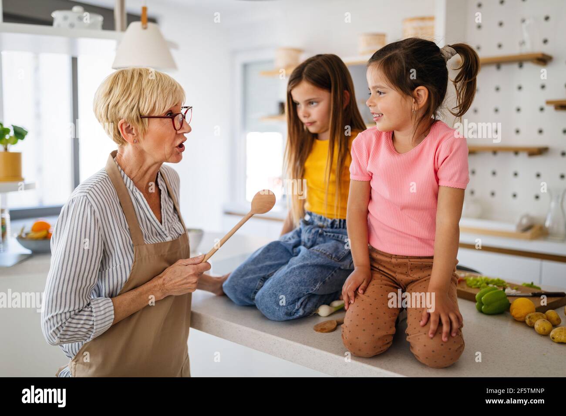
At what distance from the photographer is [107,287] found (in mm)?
1134

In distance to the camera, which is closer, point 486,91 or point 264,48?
point 486,91

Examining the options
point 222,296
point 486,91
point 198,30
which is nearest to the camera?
point 222,296

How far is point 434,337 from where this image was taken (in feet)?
3.28

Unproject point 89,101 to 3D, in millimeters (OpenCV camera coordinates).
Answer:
(-1515, -834, 3777)

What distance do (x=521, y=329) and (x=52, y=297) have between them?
112 cm

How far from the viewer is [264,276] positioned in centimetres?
139

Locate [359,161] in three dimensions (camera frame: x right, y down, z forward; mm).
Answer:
(191, -116, 1197)

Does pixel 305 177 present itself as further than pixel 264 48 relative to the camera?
No

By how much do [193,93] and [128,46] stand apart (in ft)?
8.22

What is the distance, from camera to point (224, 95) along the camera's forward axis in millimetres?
4605

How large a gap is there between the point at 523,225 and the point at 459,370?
6.58ft

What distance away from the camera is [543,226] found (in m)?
2.88

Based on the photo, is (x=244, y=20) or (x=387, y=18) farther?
(x=244, y=20)

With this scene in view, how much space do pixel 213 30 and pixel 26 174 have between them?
207 centimetres

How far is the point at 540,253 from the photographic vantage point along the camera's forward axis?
8.48ft

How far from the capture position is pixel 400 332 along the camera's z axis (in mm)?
1225

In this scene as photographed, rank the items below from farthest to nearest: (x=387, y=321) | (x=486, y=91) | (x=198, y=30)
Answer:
1. (x=198, y=30)
2. (x=486, y=91)
3. (x=387, y=321)

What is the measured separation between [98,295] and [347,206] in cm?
68

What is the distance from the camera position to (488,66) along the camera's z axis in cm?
304

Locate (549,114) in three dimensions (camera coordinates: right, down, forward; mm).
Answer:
(1585, -558, 2867)

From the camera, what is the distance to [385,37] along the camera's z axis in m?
3.42

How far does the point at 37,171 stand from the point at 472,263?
3.07 m
